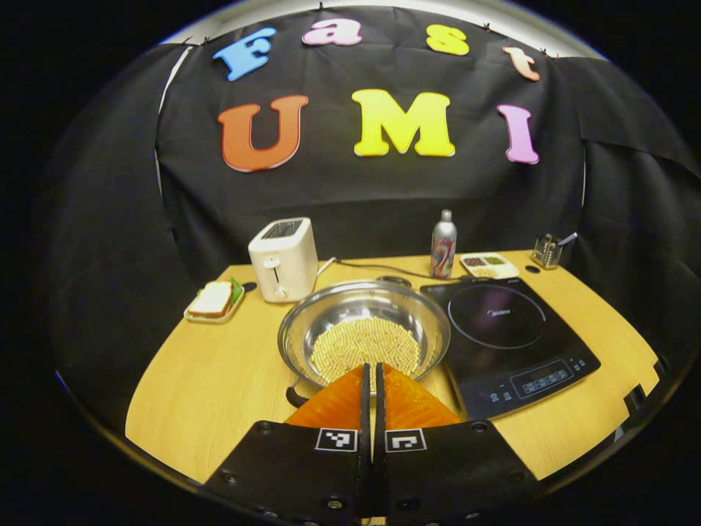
(1) In this picture, how far from the camera is the pot located at x=364, y=332 in mm? No need to be exact. Spell it out.
Solution: Four hundred eight millimetres.
(2) Is pixel x=539, y=273 nearer the camera than the induction cooktop located at x=508, y=332, or is it the reverse?
Solution: The induction cooktop located at x=508, y=332.
(3) Report the depth value at the tabletop located at x=206, y=387. Give it in mm. No need to be exact. Spell it out.
Solution: Two hundred ninety-two millimetres.
